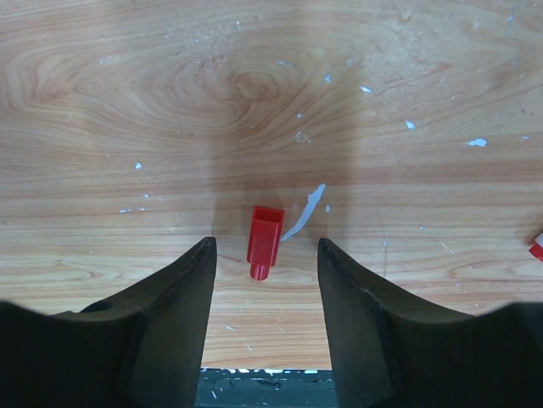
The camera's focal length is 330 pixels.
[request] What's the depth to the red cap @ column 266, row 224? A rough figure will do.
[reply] 14 centimetres
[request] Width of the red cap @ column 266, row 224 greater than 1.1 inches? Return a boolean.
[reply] False
